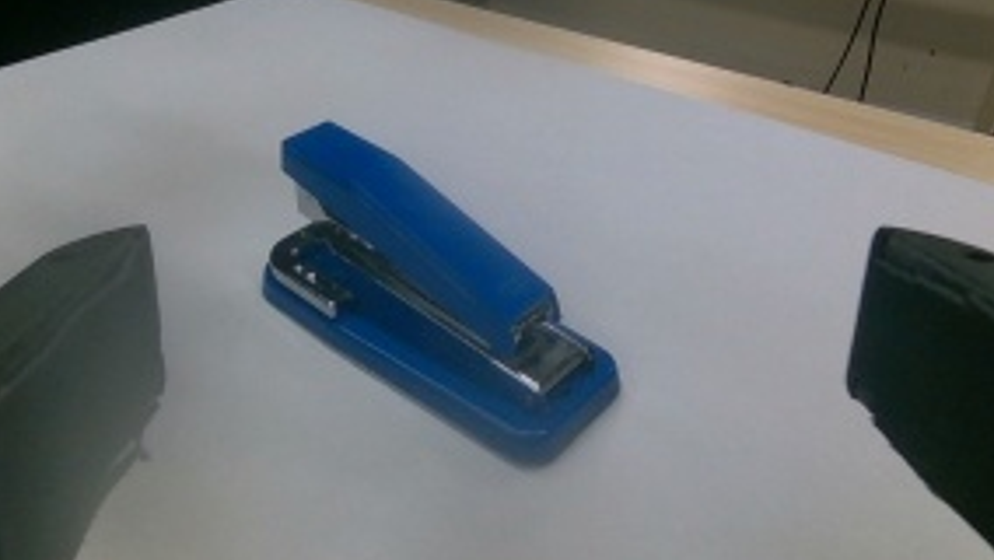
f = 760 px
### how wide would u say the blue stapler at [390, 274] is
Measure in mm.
58

